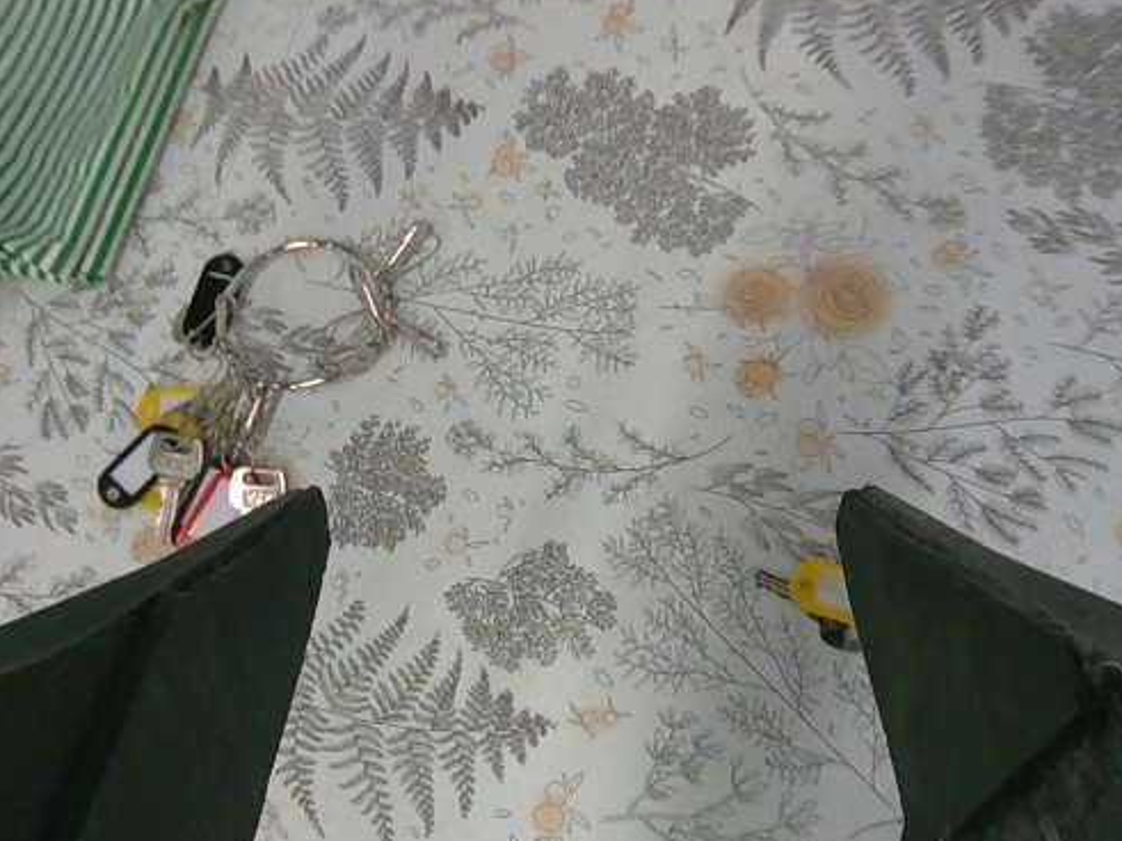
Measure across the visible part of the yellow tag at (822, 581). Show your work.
Physical size ≈ 2.4 cm
Edges: (822, 561), (822, 618)
Size in pixels = 618 - 561 = 57 px
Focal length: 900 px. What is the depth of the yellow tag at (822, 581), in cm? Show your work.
Depth = focal length · physical size / size in pixels = 900 · 2.4 / 57 = 37.9 cm
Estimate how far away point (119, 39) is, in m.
0.478
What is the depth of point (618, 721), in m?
0.379
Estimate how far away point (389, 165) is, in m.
0.455
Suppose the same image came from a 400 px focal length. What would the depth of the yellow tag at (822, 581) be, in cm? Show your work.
Depth = focal length · physical size / size in pixels = 400 · 2.4 / 57 = 16.8 cm
